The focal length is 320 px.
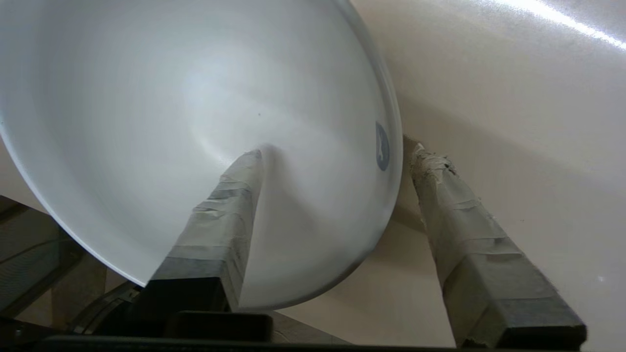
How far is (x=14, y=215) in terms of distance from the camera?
91.9cm

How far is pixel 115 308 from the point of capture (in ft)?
1.62
